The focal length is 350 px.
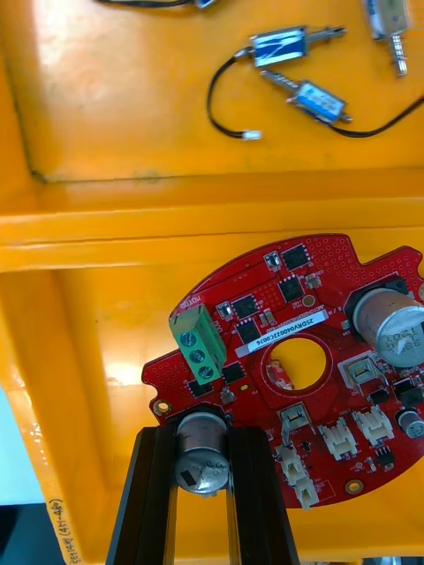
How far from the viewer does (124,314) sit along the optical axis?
0.880 feet

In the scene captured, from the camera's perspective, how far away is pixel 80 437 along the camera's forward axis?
28.9 cm

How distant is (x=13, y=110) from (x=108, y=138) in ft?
0.19

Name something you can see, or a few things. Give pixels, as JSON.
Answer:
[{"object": "red circuit board", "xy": [336, 264]}]

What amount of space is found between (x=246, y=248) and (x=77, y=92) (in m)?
0.14

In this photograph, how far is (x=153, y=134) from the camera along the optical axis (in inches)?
8.56

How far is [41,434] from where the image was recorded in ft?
0.75

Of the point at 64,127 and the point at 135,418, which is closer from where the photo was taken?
the point at 64,127

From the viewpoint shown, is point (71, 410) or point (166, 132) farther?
point (71, 410)

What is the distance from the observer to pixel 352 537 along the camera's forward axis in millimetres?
306

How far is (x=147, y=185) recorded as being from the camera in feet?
0.70

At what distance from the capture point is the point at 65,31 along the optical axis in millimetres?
193

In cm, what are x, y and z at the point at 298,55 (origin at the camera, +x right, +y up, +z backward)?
(5.3, 12.2, -19.1)

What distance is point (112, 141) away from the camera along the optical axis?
218mm

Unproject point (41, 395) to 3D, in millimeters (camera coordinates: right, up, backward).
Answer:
(-108, -82, -230)

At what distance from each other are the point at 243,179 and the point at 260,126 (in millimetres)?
35

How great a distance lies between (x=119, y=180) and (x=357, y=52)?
0.16 m

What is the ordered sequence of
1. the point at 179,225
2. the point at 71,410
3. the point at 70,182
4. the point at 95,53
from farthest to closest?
the point at 71,410
the point at 70,182
the point at 95,53
the point at 179,225
